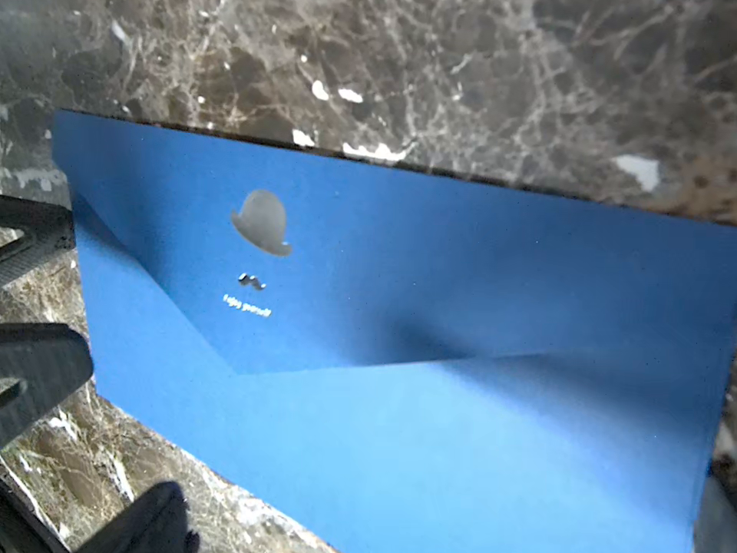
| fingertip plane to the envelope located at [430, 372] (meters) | 0.030 |
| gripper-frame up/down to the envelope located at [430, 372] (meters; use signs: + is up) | 0.001 |
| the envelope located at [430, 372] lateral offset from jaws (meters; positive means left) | 0.003 |
